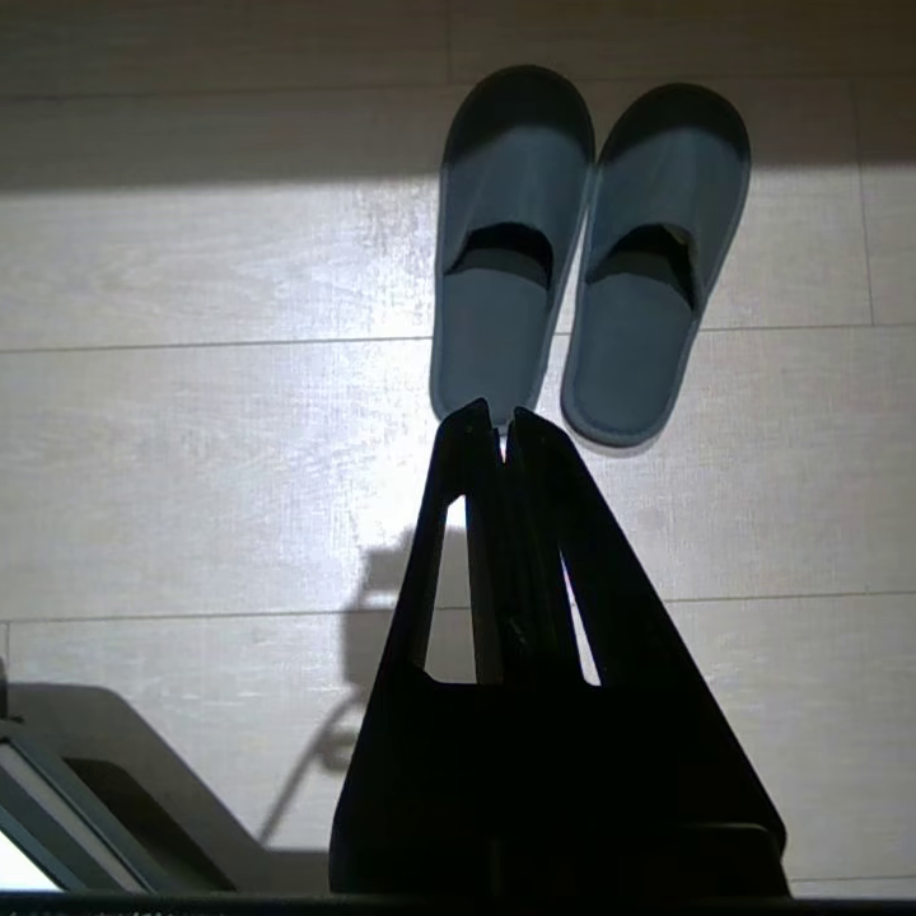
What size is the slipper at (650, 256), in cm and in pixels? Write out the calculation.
Actual size ≈ 26.8 cm
Edges: (599, 442), (698, 87)
Size in pixels = √((698 − 599)² + (442 − 87)²) = 369 px
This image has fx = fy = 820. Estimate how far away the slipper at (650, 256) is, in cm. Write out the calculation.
Depth = focal length × actual size / size in pixels = 820 × 26.8 / 369 = 59.6 cm
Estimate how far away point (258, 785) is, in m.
0.575
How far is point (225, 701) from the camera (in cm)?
58.0
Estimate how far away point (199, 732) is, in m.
0.578
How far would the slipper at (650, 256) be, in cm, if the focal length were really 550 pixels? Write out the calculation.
Depth = focal length × actual size / size in pixels = 550 × 26.8 / 369 = 39.9 cm
